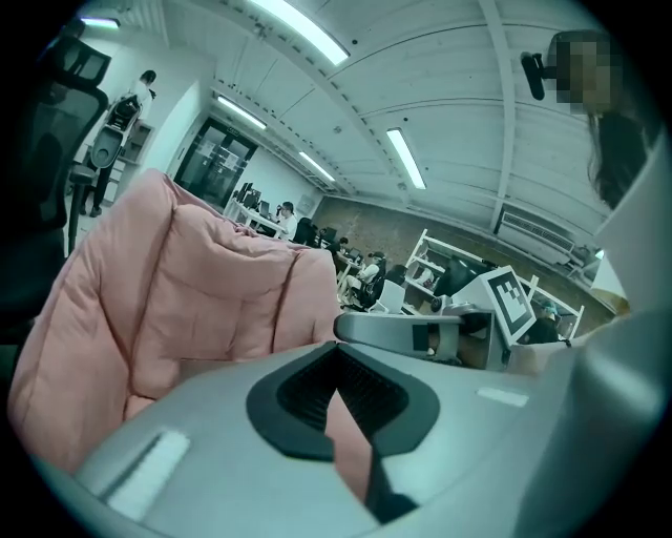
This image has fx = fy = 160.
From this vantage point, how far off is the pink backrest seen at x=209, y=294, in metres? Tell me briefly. 0.340 metres or so.
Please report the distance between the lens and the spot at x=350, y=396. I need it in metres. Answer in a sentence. It's about 0.090 metres away.
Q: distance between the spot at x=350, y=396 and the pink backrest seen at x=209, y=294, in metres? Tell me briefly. Close to 0.415 metres.
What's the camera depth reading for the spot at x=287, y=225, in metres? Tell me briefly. 2.629 metres, roughly.
